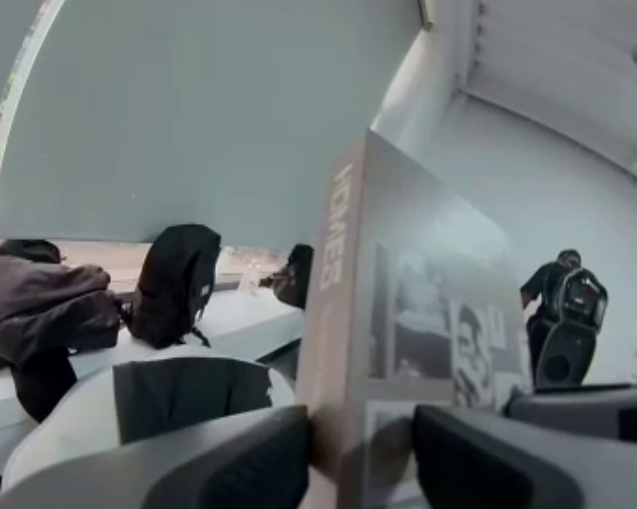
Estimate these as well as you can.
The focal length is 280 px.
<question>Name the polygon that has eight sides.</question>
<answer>an octagon</answer>
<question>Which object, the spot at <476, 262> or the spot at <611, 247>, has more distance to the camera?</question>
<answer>Given the spot at <476, 262> and the spot at <611, 247>, the farther one from the lens is the spot at <611, 247>.</answer>
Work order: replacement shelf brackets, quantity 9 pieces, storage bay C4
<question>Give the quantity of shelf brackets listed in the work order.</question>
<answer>The work order lists 9 pieces.</answer>
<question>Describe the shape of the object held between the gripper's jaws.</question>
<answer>a rectangular box shape</answer>
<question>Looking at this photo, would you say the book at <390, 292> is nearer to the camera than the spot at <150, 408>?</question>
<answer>Yes.</answer>
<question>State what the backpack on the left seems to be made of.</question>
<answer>It seems to be made of black fabric.</answer>
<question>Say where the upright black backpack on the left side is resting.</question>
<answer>on a white ledge</answer>
